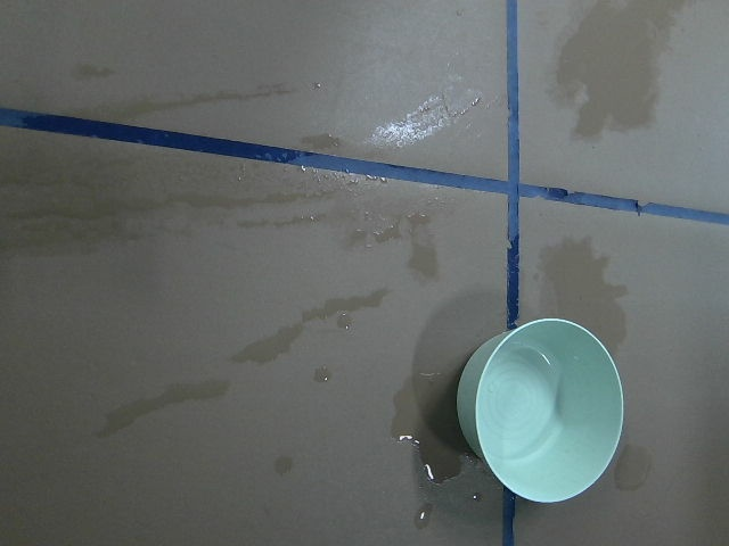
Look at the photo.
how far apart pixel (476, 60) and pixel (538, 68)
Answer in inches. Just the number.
2.2
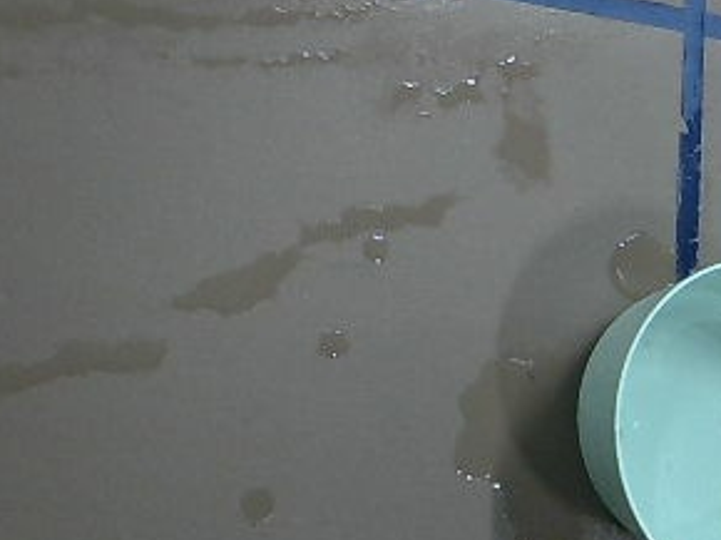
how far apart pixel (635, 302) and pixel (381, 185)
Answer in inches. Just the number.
4.5
